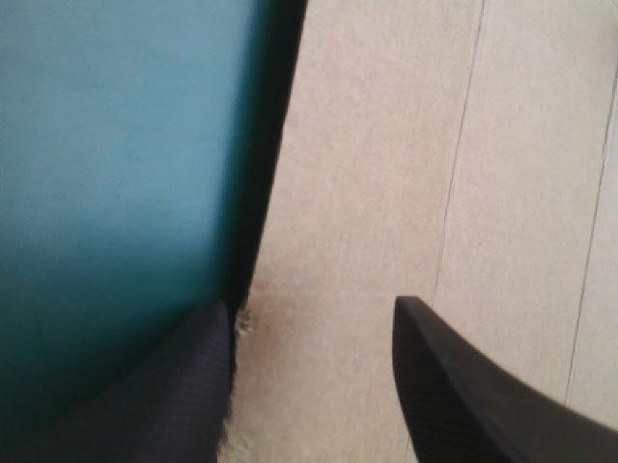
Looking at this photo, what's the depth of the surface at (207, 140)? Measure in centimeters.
Looking through the camera, the surface at (207, 140) is about 12.1 centimeters away.
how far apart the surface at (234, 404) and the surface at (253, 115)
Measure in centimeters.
Between the surface at (234, 404) and the surface at (253, 115), the distance is 7.8 centimeters.
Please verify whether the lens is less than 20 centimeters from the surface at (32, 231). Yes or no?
Yes
